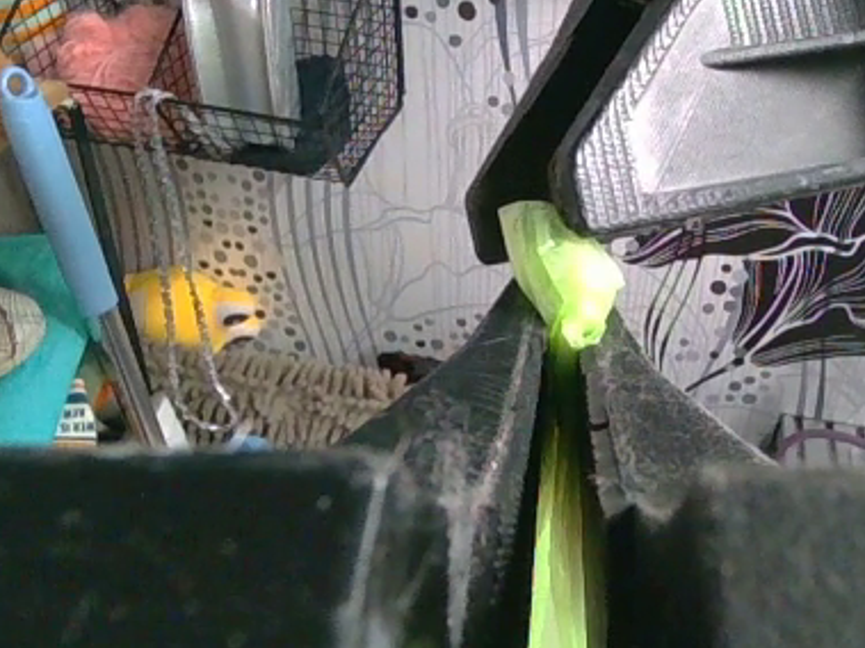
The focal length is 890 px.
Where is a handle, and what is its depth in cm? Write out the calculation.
Position in the image: (28, 117)
Endpoints: (9, 70), (101, 315)
Span in pixels = sqrt((101 - 9)**2 + (315 - 70)**2) = 262 px
Real span ~ 15.5 cm
Depth = focal length * real span / span in pixels = 890 * 15.5 / 262 = 52.7 cm
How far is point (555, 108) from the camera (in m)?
0.164
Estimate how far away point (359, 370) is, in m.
0.809
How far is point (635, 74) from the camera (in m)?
0.135
